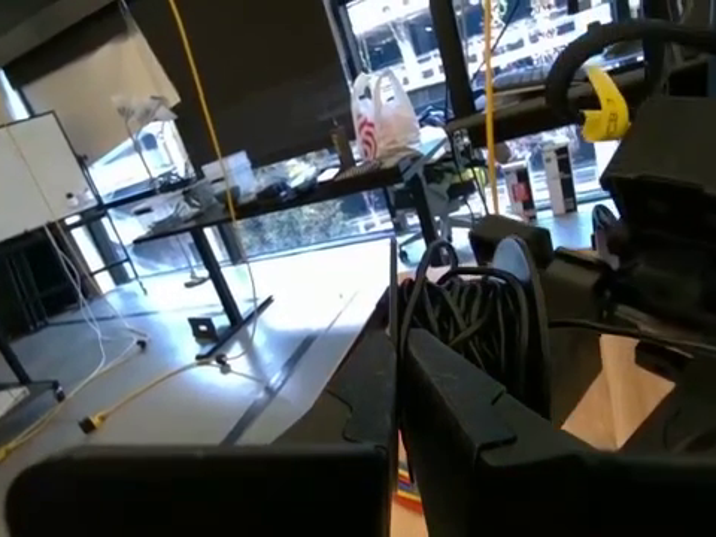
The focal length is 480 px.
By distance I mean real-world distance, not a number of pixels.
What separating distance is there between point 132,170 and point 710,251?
4096 millimetres

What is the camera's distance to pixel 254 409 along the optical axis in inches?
85.36

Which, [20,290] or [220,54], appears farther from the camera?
[20,290]

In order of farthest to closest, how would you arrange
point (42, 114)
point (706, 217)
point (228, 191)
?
point (42, 114)
point (228, 191)
point (706, 217)

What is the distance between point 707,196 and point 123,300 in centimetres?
467.7

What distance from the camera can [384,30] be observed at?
314.3 centimetres

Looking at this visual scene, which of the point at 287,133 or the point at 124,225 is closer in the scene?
the point at 287,133

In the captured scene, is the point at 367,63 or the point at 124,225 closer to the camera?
the point at 367,63

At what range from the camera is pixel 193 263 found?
13.475 ft

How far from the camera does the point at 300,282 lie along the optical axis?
3524 mm

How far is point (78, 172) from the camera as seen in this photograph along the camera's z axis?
3681mm

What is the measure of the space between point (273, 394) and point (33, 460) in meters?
1.240

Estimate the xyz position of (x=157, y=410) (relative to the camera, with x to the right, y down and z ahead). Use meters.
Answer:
(-1.020, 0.723, 2.401)

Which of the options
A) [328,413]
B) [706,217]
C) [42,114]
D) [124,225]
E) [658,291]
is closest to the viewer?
[328,413]

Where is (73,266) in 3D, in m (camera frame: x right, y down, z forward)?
(-2.415, -0.019, 3.997)

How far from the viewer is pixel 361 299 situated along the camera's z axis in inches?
116.41

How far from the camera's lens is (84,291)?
13.466ft

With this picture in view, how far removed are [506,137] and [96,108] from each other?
360.9 centimetres

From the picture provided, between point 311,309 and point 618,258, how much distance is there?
2878 millimetres

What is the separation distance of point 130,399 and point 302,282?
4.561 ft

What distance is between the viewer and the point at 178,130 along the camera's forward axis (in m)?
3.483

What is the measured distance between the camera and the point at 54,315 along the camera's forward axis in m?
3.985

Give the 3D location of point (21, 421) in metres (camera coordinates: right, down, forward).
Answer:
(-1.904, 0.865, 2.635)
